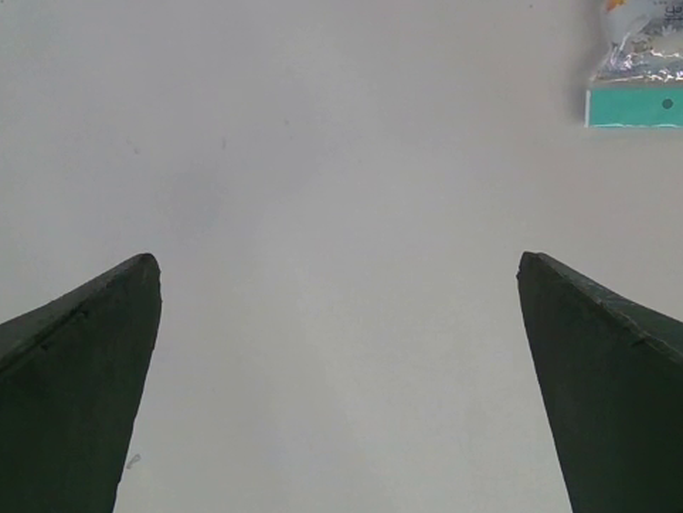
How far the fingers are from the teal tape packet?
about 23.8cm
